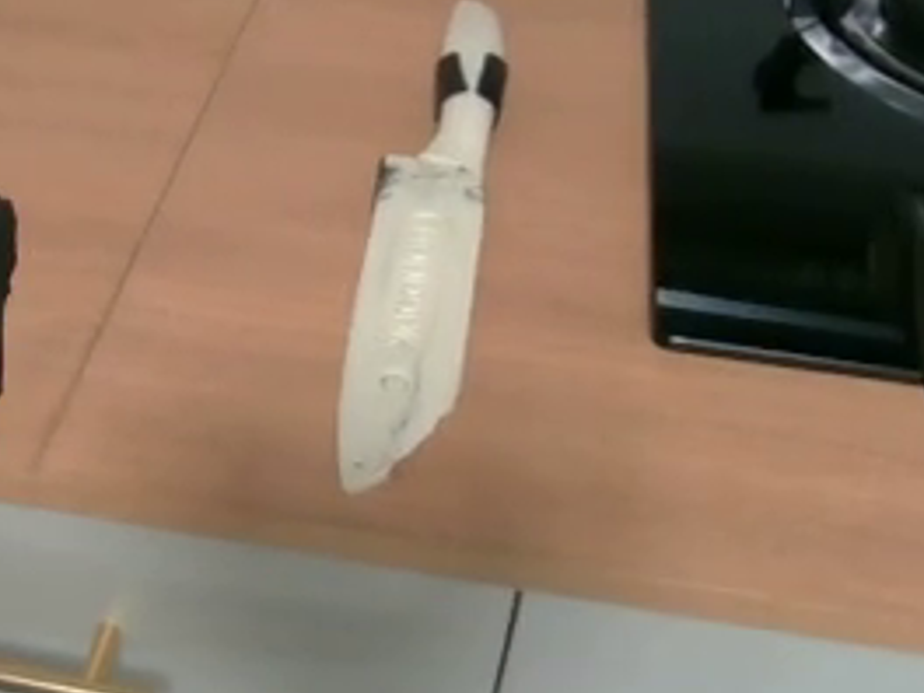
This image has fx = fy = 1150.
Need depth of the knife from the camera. about 404 mm
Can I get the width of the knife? about 40 mm
